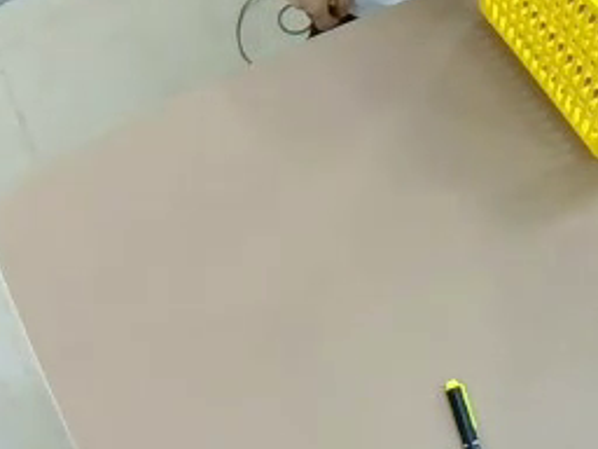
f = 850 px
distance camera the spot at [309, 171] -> 0.667 metres
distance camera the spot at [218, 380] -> 0.601 metres
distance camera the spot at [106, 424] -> 0.590 metres
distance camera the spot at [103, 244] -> 0.648 metres
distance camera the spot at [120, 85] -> 1.781 metres
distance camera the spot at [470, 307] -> 0.616 metres
